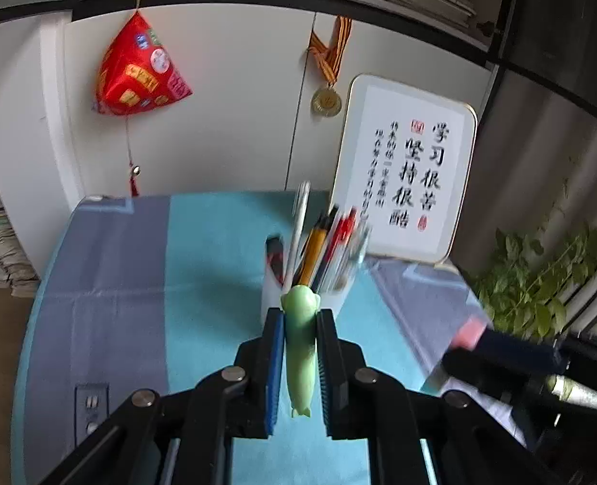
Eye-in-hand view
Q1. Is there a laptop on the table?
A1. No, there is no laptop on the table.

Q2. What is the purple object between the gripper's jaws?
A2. The object between the jaws is light green, not purple, and it has a long, narrow shape.

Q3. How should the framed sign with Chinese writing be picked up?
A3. Gently, by its edges

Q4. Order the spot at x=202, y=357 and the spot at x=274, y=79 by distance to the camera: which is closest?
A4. The spot at x=202, y=357.

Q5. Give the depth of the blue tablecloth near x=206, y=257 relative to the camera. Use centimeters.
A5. ~34.8 centimeters.

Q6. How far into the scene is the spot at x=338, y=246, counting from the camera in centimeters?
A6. ~24.0 centimeters.

